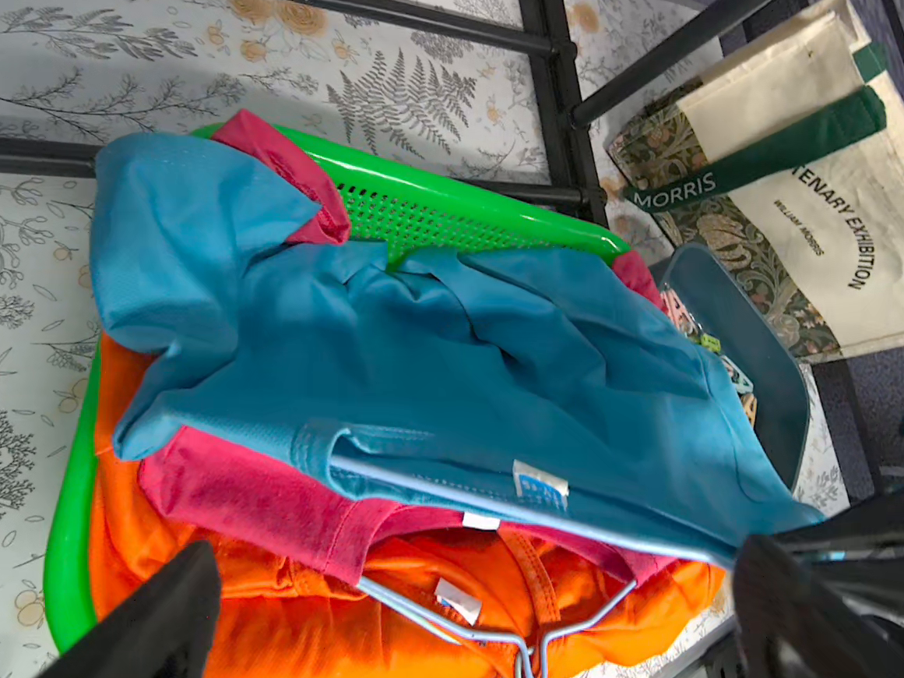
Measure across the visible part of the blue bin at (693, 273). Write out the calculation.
True size ≈ 24.0 cm
Edge pixels: (679, 248), (804, 445)
Apparent size = √((804 − 679)² + (445 − 248)²) = 233 px
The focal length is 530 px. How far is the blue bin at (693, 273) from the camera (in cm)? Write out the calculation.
Depth = focal length × true size ÷ apparent size = 530 × 24.0 ÷ 233 = 54.6 cm
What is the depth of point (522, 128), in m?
0.543
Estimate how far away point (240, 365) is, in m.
0.263
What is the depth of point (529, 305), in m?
0.396
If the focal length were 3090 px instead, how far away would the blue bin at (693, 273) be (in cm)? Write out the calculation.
Depth = focal length × true size ÷ apparent size = 3090 × 24.0 ÷ 233 = 318.3 cm
